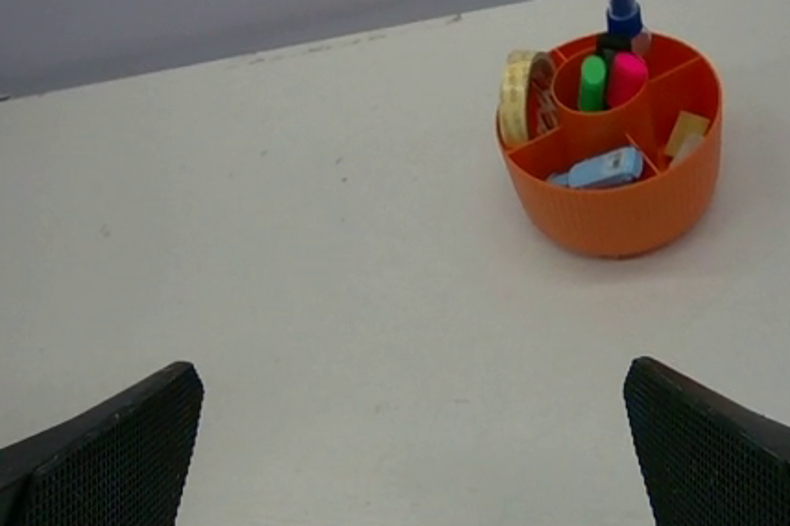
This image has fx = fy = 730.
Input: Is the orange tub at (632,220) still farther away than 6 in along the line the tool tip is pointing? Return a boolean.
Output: True
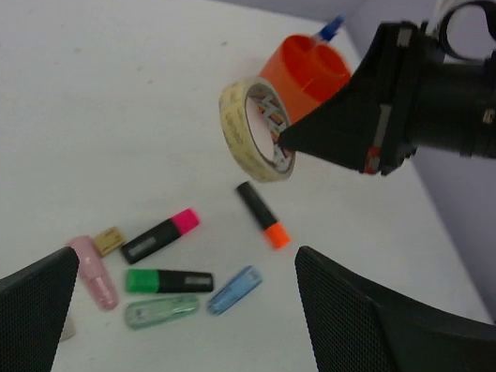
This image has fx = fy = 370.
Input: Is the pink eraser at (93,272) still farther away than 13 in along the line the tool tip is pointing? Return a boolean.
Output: False
